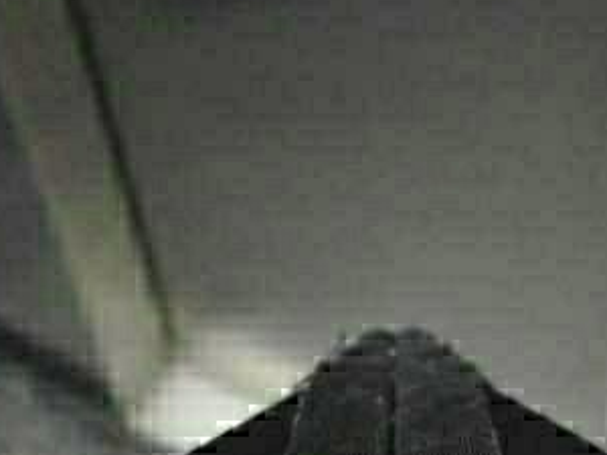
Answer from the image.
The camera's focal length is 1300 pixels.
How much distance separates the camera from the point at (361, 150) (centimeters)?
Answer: Depth: 71 cm.
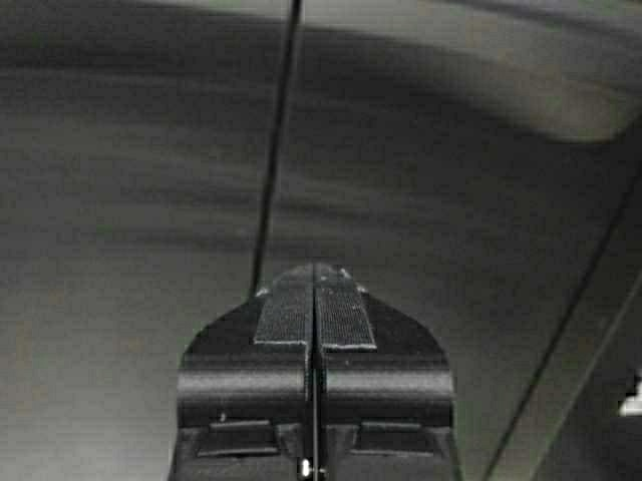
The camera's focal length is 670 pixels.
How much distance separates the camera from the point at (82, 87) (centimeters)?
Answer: Depth: 58 cm.
